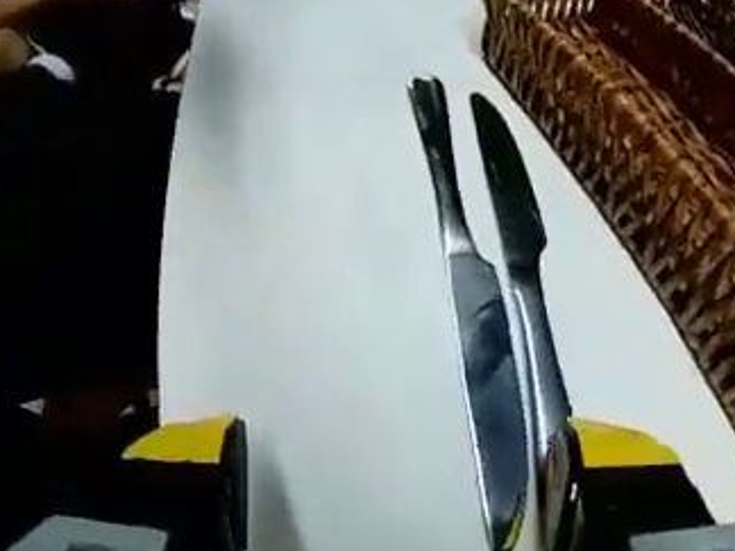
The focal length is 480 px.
Input: From the camera, how far is the knife at pixel [529, 295] in cm? Round it.
Output: 17 cm
Input: I want to know how far the spot at [416, 459] is from the camera. Report lengths in cm. Round it.
Output: 14 cm
Input: camera distance: the spot at [223, 479] less than the spot at [350, 479]? Yes or no?
Output: Yes
Input: What depth would a depth sensor at the camera report for the spot at [400, 261] in cm? Round it.
Output: 18 cm
